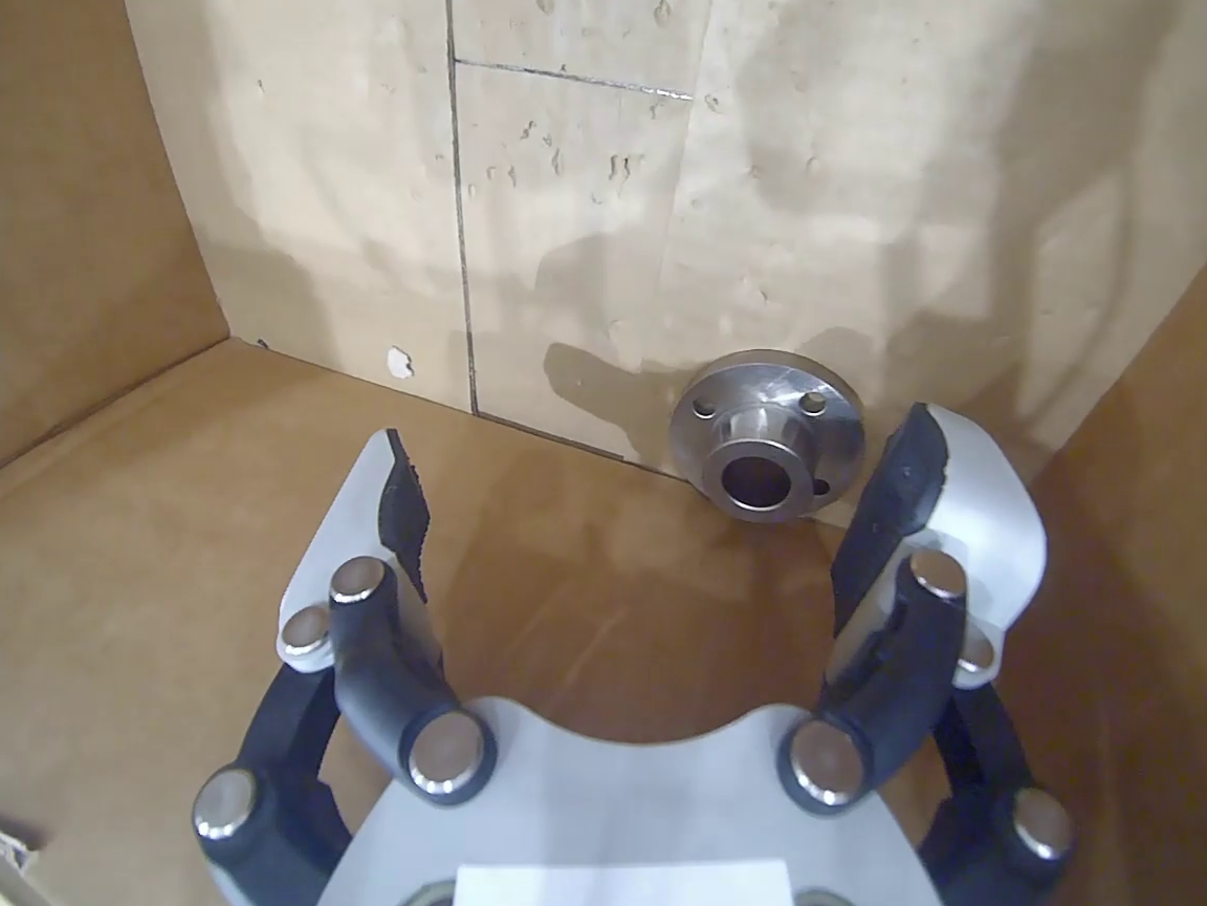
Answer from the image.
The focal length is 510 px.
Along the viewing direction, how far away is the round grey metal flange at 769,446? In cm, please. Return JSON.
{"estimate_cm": 15}

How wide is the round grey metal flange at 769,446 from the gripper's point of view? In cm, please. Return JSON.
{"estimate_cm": 6}

